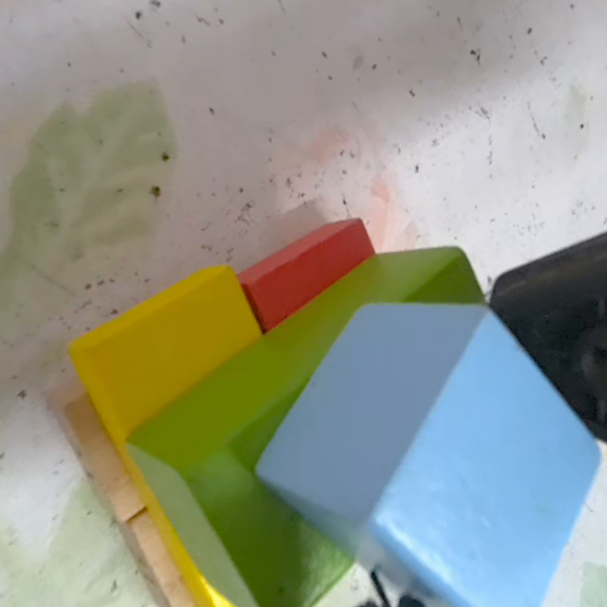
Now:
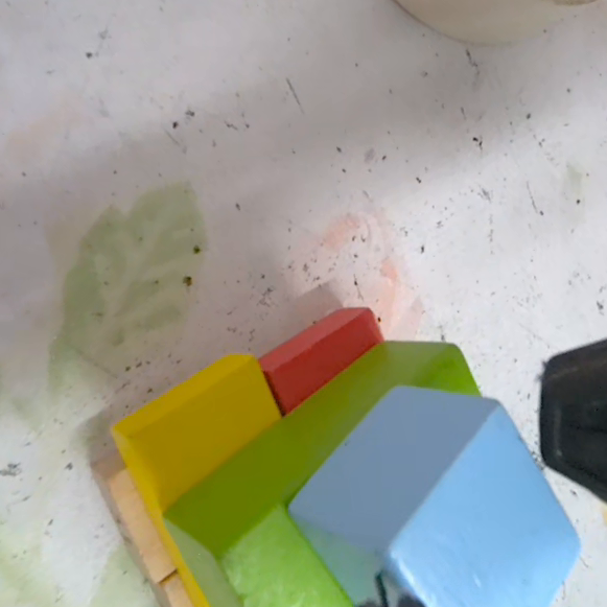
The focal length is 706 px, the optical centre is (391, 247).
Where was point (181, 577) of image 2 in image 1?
[151, 514]
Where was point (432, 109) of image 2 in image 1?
[425, 16]
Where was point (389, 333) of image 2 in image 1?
[382, 249]
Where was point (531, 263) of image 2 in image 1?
[532, 190]
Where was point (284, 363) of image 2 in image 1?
[265, 275]
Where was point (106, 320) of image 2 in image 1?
[61, 231]
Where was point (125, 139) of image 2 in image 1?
[80, 27]
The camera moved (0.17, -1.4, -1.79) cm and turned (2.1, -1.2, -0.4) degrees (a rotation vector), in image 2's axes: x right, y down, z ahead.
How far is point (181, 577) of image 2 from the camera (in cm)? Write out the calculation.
Same point in image 1: (151, 514)
Lens distortion: small, but non-square pixels can throw off triangulation
Depth ≈ 15.0 cm
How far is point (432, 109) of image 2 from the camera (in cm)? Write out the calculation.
Same point in image 1: (425, 16)
Lens distortion: small, but non-square pixels can throw off triangulation
Depth ≈ 22.4 cm
